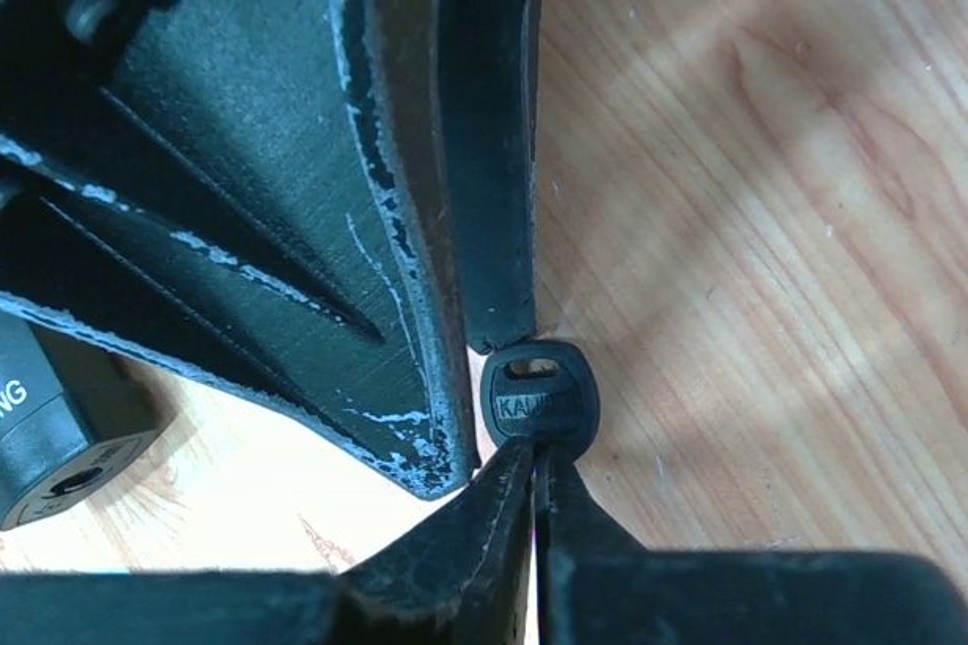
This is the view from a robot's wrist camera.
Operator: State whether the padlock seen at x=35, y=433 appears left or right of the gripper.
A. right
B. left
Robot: B. left
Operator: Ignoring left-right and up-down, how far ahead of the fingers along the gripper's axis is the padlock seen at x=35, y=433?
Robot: 18 millimetres
